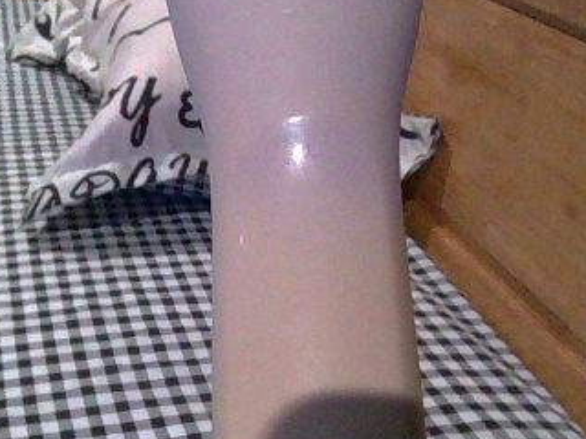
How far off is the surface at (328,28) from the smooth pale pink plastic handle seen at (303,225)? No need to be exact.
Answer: Around 3 centimeters.
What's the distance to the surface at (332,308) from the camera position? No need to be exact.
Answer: Around 8 centimeters.
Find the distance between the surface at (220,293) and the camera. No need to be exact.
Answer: Around 8 centimeters.
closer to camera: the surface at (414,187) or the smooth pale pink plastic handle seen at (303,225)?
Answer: The smooth pale pink plastic handle seen at (303,225).
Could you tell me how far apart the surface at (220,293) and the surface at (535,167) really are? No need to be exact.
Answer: Around 58 centimeters.
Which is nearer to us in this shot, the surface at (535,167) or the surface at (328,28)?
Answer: The surface at (328,28).
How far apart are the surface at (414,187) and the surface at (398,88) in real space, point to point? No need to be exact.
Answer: Around 72 centimeters.
